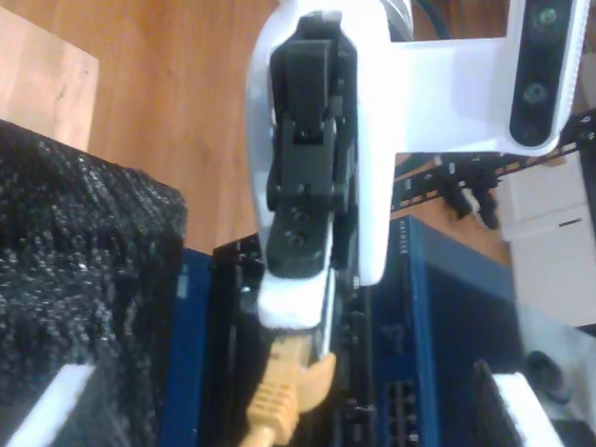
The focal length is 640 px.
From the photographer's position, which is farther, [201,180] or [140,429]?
[201,180]

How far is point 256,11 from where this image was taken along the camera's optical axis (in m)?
2.51

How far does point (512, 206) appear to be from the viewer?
4.23 metres

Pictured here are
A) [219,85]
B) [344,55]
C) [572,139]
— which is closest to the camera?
[344,55]

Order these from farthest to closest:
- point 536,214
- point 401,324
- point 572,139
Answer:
point 536,214 → point 401,324 → point 572,139

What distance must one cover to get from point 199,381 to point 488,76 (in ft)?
1.64

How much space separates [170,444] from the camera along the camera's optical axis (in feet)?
2.06

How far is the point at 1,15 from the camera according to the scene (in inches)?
26.31

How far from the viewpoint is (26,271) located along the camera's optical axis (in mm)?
511

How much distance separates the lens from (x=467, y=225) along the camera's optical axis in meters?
3.78

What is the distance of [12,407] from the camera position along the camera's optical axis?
48.3cm

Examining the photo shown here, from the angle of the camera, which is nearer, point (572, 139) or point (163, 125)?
point (572, 139)

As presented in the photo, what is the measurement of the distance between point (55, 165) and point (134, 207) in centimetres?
8.3

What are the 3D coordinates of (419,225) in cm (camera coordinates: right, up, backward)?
(11.2, -0.2, -58.9)

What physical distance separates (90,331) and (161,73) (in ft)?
5.29

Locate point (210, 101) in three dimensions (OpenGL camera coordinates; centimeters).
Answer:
(-29.7, 41.3, -217.0)

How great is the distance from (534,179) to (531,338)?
3.62 metres

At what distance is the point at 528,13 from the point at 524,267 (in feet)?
12.68

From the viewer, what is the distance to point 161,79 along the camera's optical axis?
2024 millimetres

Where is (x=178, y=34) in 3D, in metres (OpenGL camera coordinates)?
(-0.398, 0.631, -2.141)

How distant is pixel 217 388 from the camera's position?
26.37 inches

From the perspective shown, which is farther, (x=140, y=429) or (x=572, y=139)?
(x=140, y=429)

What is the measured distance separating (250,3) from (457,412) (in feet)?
7.28
